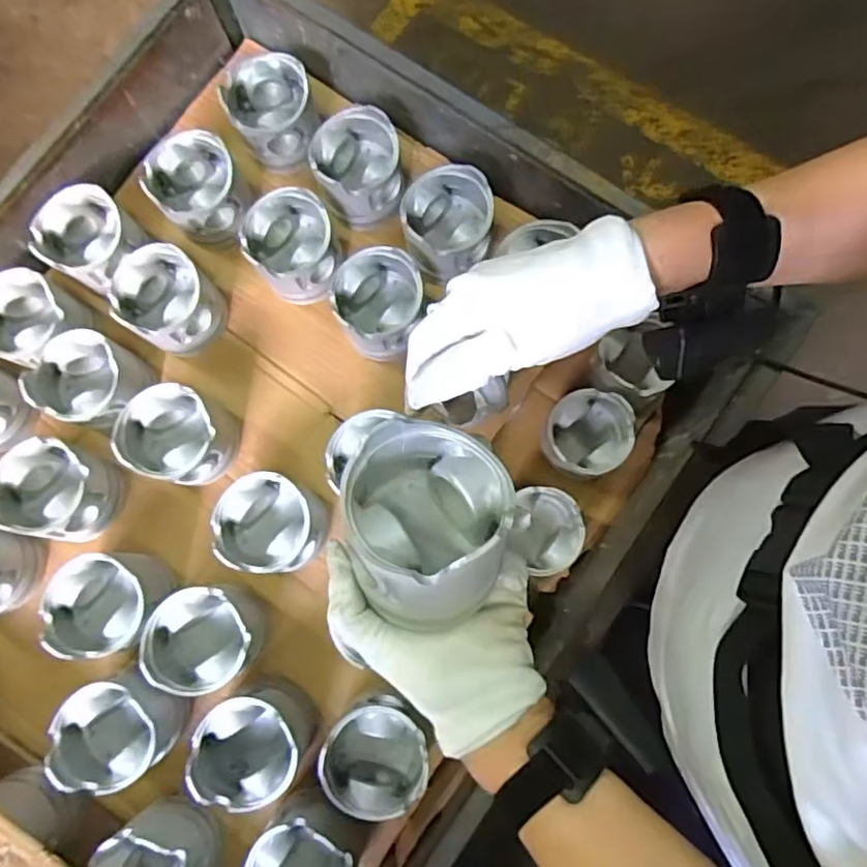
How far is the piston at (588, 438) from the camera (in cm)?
70.4
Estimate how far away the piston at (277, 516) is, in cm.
61.5
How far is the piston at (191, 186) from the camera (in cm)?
68.0
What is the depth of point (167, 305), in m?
0.627
